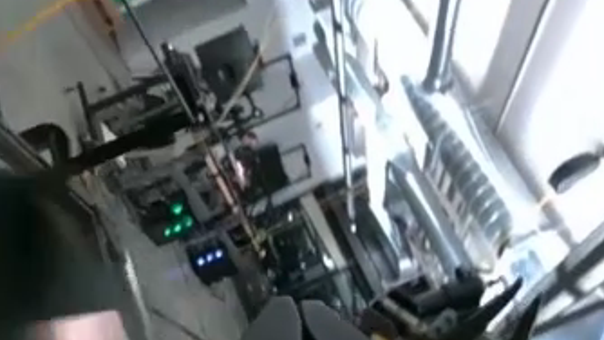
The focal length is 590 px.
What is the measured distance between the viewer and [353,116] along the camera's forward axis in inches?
184.02

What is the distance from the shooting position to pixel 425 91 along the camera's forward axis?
4.55 m

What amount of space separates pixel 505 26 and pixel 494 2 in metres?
0.16

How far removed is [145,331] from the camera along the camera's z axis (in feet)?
2.18

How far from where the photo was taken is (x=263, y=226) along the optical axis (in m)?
4.68

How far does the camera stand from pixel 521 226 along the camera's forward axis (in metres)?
4.04

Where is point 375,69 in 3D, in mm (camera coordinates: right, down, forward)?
(539, -754, 4622)

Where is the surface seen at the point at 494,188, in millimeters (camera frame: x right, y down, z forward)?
(1319, 143, 4210)

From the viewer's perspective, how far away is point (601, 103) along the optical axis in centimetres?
335.0

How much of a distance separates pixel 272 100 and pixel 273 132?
0.25 meters

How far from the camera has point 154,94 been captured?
4697mm

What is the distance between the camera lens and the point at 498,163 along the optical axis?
4.28 m

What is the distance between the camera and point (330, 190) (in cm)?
472.2

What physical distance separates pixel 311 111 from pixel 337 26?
660 millimetres

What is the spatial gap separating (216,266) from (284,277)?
56.5 centimetres

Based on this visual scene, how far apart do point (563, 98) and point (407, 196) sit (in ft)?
4.72

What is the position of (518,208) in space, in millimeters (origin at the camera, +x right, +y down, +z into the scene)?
(1439, 272, 4088)

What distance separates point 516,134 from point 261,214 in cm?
194.6
